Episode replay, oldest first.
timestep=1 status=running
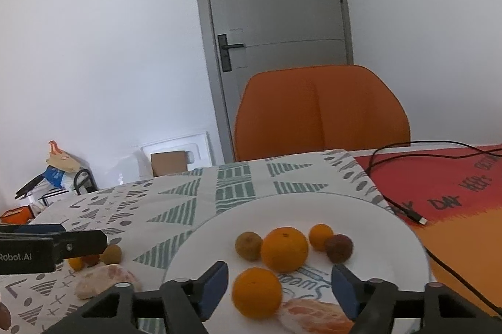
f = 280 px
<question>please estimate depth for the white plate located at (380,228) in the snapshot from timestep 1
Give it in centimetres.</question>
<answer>Approx. 23 cm</answer>
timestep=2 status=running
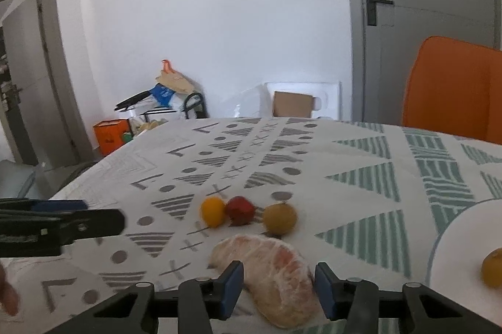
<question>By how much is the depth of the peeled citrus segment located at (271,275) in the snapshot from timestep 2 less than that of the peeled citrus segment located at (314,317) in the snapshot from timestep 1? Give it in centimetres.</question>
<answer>3 cm</answer>
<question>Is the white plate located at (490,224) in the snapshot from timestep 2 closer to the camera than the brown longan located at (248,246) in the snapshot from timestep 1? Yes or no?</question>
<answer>Yes</answer>
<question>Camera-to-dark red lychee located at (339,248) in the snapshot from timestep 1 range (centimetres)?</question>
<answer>Approx. 23 cm</answer>
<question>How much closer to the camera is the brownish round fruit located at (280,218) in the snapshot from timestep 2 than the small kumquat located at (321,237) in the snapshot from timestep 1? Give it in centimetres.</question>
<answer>4 cm</answer>
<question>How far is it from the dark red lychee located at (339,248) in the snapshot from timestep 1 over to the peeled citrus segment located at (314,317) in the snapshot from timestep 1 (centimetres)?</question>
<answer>Approx. 7 cm</answer>
